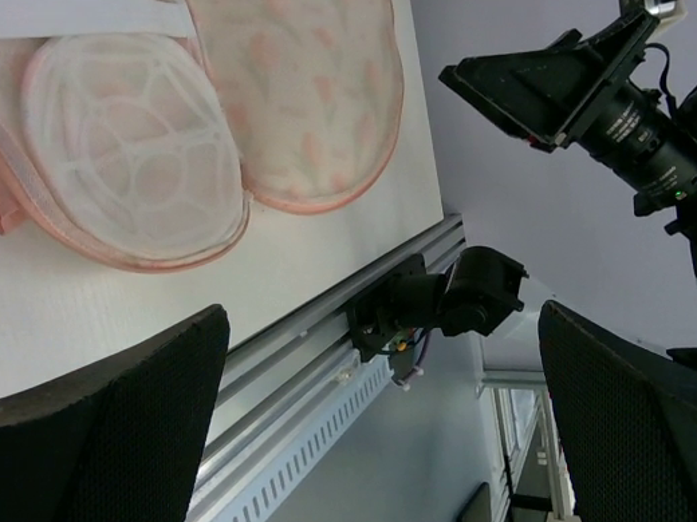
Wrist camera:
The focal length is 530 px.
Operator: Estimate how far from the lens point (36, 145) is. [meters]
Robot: 0.260 m
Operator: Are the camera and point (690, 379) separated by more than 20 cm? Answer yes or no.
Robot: no
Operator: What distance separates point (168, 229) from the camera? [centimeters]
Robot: 32.8 cm
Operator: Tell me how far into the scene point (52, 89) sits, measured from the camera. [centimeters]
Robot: 28.1 cm
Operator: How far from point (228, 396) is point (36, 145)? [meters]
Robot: 0.220 m
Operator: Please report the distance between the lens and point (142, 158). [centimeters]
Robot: 33.3 cm
